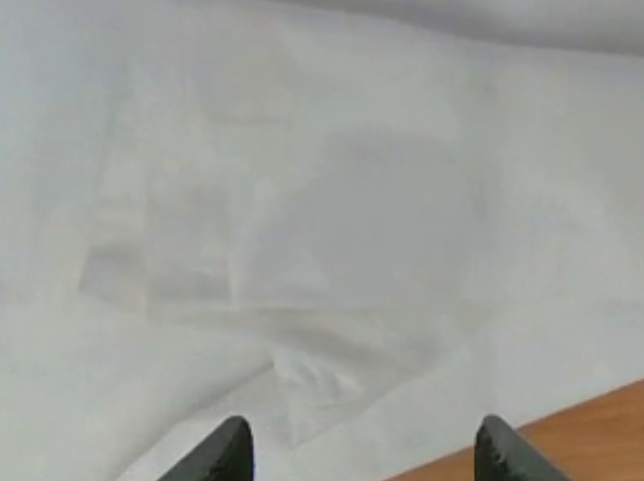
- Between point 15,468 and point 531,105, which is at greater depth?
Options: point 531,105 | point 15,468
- point 15,468
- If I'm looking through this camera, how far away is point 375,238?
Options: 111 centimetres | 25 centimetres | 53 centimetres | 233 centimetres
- 25 centimetres
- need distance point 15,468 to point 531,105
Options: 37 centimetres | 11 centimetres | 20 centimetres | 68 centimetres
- 20 centimetres
